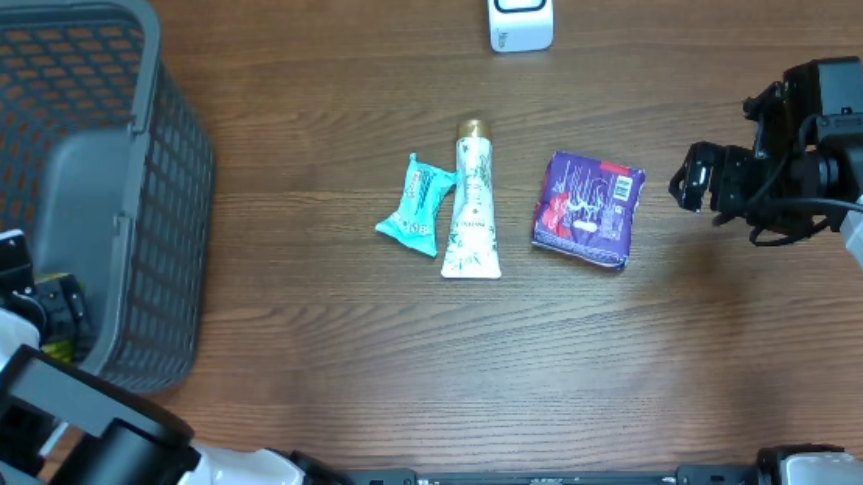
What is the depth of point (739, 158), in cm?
67.8
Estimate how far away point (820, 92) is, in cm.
57.1
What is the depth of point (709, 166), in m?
0.69
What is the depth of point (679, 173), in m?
0.74
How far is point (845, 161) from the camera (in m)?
0.50
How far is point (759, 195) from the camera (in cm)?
65.1
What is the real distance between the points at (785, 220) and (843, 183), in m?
0.18
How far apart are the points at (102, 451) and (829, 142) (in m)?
0.54
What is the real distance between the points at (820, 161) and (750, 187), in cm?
14.4
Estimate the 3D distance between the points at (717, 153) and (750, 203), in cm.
5.8
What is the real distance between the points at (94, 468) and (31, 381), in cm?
6.7
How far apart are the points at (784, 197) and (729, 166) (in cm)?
6.9
